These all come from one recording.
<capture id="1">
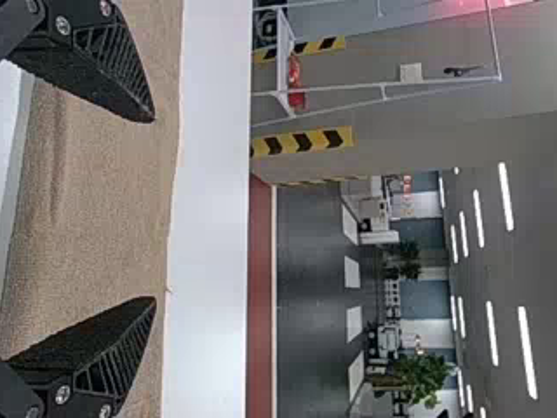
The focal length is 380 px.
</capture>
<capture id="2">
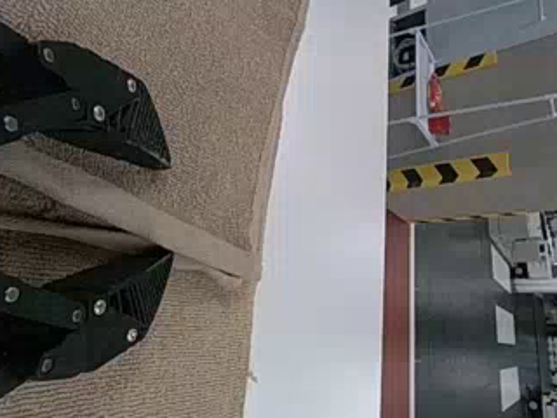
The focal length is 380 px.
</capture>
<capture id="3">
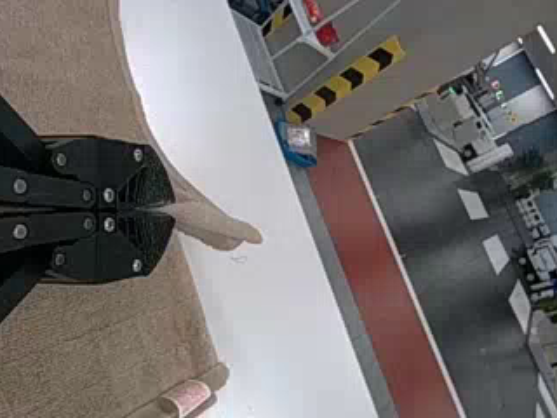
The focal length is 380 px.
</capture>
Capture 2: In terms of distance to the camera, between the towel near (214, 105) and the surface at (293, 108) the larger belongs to the surface at (293, 108).
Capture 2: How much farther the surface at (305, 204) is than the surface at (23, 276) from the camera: 0.17 m.
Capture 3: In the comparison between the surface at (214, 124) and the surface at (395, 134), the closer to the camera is the surface at (214, 124).
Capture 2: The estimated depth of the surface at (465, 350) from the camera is 3.82 m.
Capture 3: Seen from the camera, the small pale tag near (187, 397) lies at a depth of 0.28 m.
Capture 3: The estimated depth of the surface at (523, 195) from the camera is 11.28 m.
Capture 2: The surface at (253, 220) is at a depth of 0.25 m.
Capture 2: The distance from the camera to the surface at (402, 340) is 2.57 m.
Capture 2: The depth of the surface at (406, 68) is 2.31 m.
